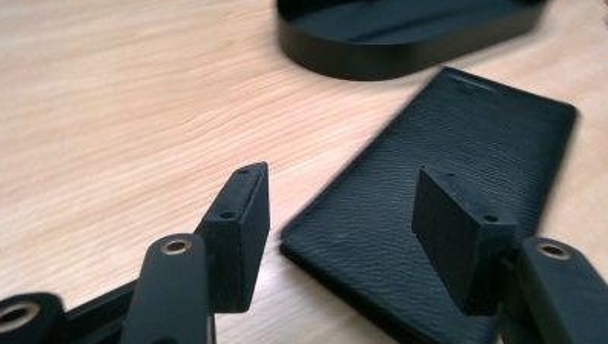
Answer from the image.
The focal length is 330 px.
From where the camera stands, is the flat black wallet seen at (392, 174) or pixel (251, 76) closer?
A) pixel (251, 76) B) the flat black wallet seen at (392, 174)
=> B
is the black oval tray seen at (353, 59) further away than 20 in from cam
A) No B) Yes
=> A
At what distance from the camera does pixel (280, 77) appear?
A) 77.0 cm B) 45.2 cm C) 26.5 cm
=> C
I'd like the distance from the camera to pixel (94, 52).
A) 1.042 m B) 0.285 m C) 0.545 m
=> B
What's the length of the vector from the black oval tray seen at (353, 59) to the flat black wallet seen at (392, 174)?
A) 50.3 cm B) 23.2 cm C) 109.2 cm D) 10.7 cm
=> D
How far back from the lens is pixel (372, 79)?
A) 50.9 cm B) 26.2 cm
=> B
